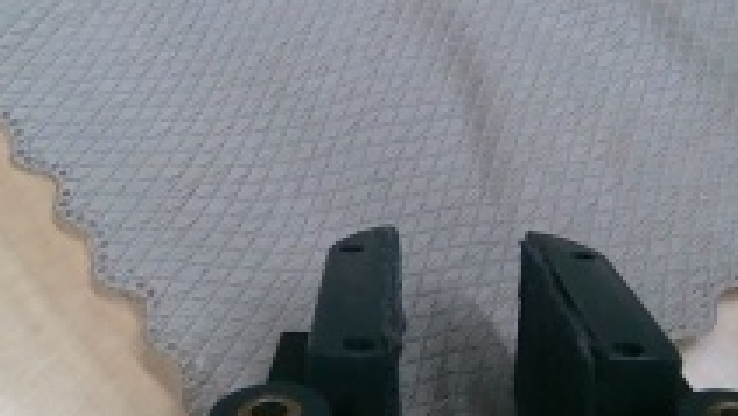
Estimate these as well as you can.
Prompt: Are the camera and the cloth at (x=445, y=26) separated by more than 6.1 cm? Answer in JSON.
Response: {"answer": true}

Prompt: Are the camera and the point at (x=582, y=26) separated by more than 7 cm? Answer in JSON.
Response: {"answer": true}

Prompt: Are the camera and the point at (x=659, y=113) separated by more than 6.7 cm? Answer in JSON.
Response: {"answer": true}

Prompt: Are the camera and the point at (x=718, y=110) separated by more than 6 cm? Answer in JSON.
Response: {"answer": true}

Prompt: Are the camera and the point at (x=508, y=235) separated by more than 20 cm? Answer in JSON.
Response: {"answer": false}

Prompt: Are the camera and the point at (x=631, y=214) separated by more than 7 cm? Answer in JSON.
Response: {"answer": true}

